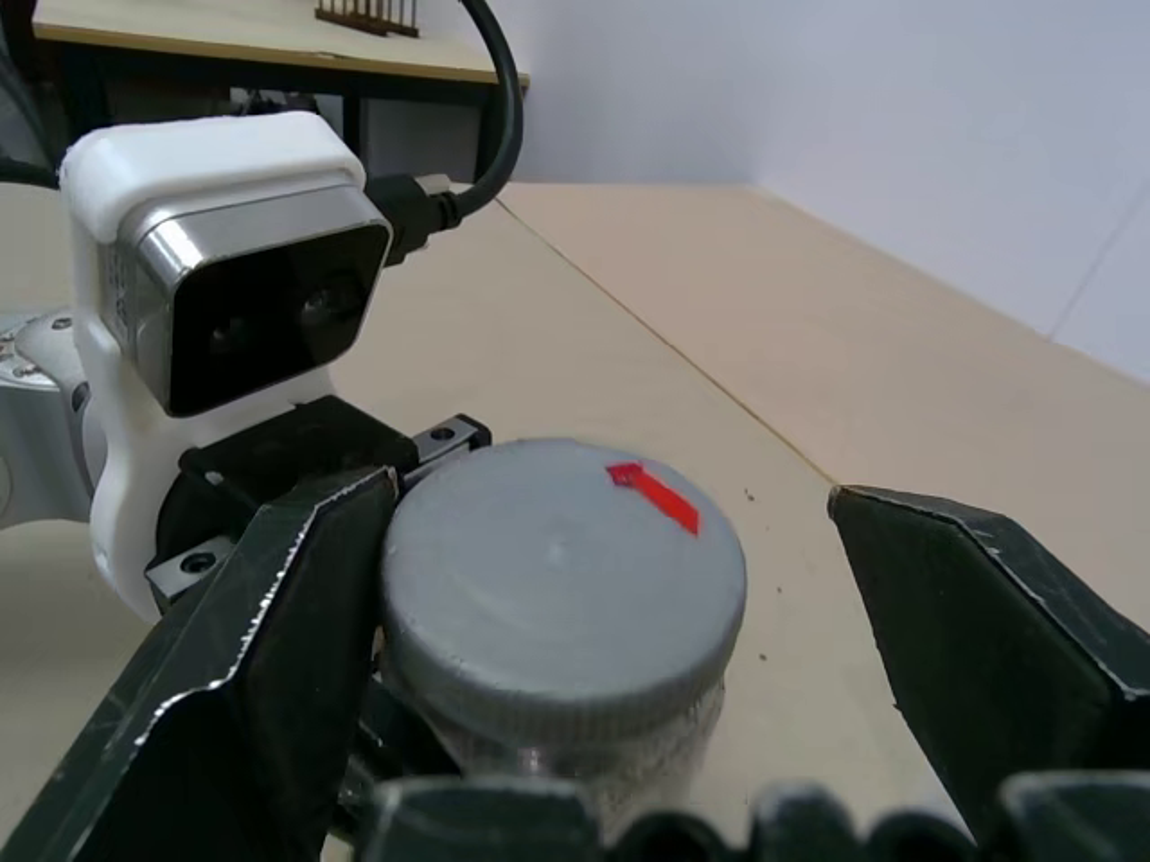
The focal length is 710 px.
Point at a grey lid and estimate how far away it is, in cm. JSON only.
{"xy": [557, 609], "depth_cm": 7.9}
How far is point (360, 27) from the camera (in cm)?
118.4
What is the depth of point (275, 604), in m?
0.064
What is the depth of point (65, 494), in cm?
18.0
